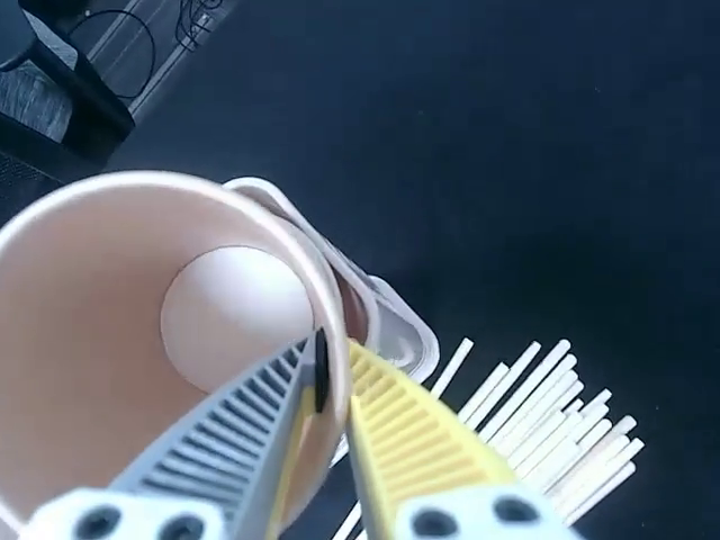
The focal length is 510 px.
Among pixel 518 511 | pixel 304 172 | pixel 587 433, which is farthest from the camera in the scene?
pixel 304 172

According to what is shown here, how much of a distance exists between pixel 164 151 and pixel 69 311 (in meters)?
0.238

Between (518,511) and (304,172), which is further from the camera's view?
(304,172)

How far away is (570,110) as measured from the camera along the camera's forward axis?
294mm

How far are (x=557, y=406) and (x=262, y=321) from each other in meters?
0.171

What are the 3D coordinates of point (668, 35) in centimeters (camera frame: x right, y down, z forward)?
(18.1, -12.9, 28.7)

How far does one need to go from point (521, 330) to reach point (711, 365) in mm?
91

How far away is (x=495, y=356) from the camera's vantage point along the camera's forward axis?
28.1 centimetres

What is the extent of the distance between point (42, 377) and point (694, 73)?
0.337 metres

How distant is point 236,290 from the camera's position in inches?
7.06

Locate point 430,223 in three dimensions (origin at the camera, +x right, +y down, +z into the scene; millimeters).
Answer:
(49, -24, 303)

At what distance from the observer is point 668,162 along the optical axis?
0.276 metres

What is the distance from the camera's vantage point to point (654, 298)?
0.267 m

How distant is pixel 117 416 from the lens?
155mm

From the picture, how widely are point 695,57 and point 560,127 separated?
8.0cm

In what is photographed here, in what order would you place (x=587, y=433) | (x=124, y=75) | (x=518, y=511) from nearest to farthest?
(x=518, y=511)
(x=587, y=433)
(x=124, y=75)

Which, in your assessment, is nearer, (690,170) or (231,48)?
(690,170)

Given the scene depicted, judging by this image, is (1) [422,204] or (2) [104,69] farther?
(2) [104,69]

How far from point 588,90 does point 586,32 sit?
0.121 ft

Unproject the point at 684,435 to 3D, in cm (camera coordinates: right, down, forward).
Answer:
(16.7, 8.5, 25.3)

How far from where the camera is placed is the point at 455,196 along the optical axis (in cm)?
30.2

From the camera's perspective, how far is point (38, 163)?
0.568 meters

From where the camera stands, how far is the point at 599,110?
0.290 meters
